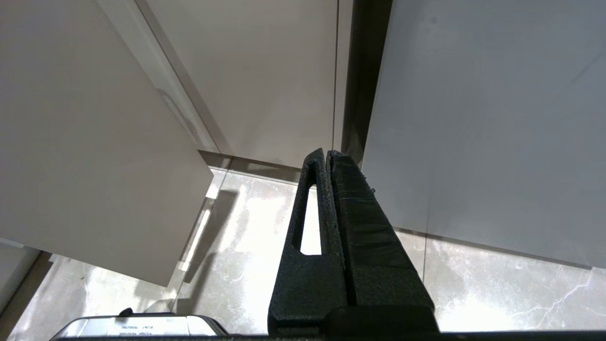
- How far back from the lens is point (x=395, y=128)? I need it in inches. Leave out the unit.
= 18.2
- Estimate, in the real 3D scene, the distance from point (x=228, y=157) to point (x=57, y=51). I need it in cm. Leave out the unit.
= 60.9
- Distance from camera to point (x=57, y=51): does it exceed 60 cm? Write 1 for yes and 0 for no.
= 0
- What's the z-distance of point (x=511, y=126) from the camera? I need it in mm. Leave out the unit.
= 396
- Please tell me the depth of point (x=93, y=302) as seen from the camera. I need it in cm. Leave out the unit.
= 81.6
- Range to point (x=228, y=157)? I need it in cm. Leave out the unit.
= 96.0
